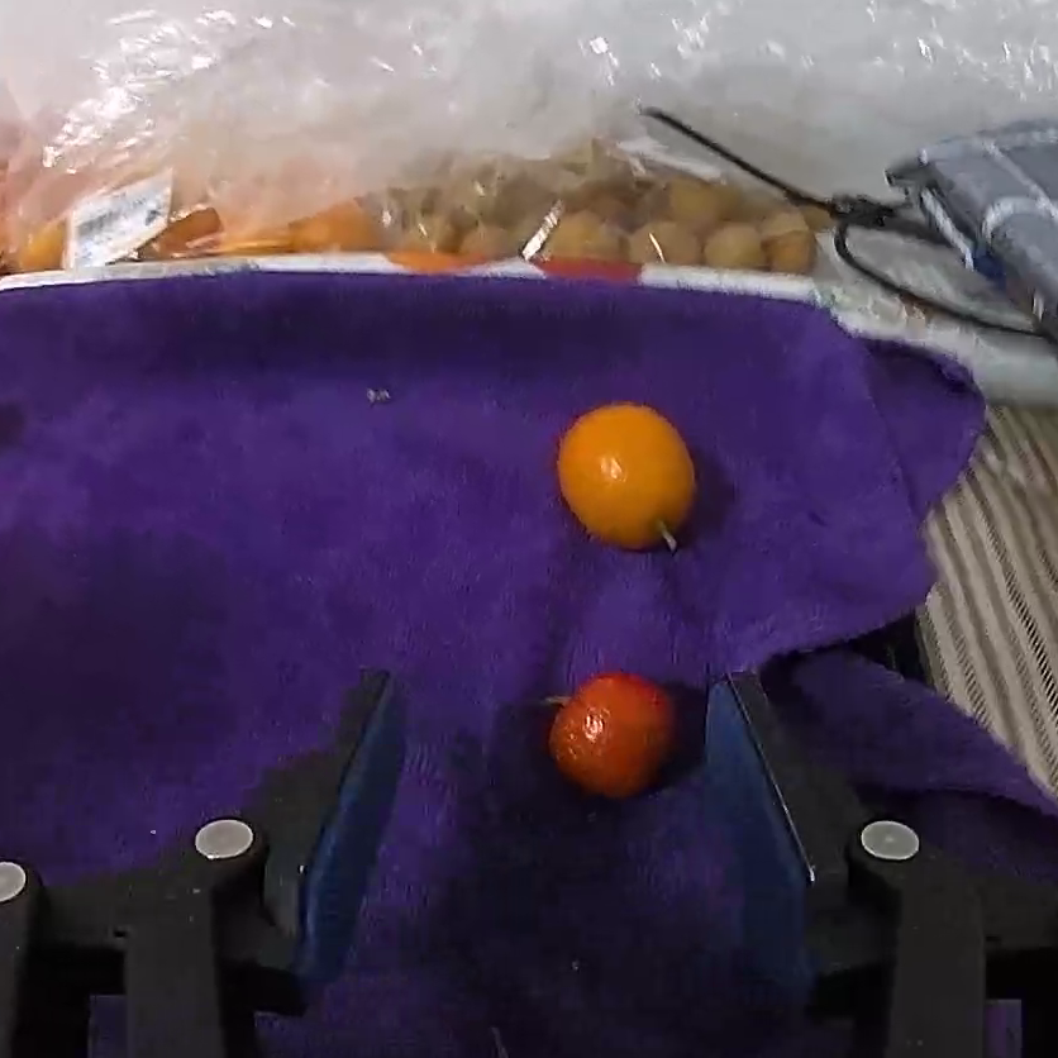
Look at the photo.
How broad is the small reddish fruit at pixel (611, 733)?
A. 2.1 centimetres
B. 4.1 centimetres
A
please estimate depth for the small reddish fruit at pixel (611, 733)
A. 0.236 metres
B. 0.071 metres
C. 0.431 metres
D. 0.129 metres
D
